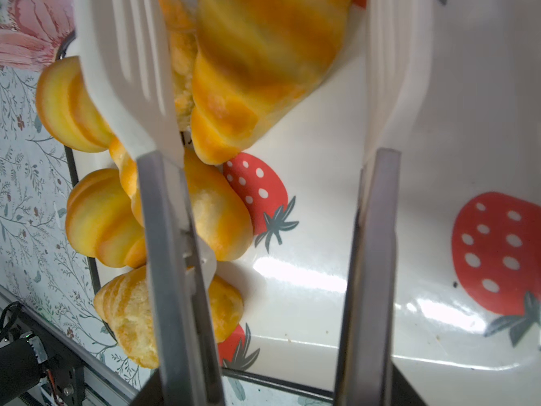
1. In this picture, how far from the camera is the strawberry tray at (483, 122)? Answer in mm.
Approximately 111 millimetres
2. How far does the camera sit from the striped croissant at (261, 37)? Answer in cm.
Approximately 11.2 centimetres
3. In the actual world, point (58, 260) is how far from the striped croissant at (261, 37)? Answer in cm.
Approximately 37.2 centimetres
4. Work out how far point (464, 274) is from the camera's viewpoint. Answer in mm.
Approximately 124 millimetres
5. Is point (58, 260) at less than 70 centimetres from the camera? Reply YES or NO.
YES
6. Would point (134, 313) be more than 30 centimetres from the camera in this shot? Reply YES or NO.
NO
